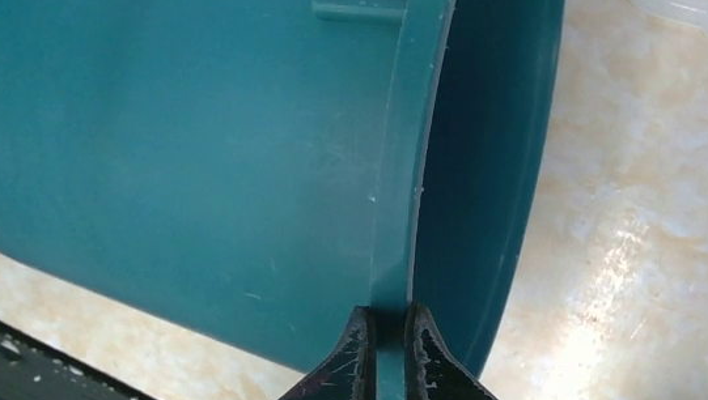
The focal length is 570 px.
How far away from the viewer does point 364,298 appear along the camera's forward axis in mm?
150

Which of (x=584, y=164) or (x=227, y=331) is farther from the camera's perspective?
(x=584, y=164)

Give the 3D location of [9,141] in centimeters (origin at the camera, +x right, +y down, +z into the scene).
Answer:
(-11.6, -1.9, 20.6)

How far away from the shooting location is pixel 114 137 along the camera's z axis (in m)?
0.183

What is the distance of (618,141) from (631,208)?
0.139 ft

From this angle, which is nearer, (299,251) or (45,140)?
(299,251)

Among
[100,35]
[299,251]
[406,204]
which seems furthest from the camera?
[100,35]

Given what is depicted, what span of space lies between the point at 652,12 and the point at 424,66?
27.3 cm

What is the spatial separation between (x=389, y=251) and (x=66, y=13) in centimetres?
13.4

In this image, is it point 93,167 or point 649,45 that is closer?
point 93,167

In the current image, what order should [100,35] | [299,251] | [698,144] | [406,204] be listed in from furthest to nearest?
[698,144] → [100,35] → [299,251] → [406,204]

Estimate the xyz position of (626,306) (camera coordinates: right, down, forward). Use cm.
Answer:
(17.3, 6.7, 33.9)

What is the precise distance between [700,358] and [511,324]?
119mm

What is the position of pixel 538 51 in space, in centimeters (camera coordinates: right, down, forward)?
(8.9, -7.1, 26.9)

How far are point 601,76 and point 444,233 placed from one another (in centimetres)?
15.9

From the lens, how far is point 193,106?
0.168m

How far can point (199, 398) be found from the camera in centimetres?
44.0

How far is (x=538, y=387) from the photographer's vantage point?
0.358 meters

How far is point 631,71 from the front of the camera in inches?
13.16

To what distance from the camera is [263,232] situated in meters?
0.162

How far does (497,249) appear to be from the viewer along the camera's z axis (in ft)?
0.890

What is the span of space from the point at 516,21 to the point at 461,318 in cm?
14.0

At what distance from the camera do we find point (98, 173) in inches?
7.41
